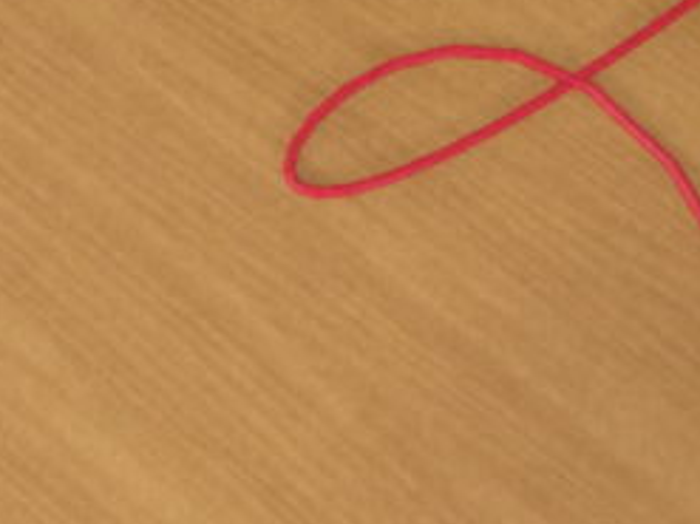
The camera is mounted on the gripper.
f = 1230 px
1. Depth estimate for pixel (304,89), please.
It's about 32.4cm away.
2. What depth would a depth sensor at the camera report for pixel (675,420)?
31.1cm or so.
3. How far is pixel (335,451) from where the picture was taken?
Its depth is about 30.2cm.
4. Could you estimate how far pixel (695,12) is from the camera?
Close to 33.8cm.
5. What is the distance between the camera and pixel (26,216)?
It's about 30.9cm away.
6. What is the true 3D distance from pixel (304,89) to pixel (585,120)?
Roughly 7.2cm in a straight line.
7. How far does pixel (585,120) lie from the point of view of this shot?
32.8cm from the camera.
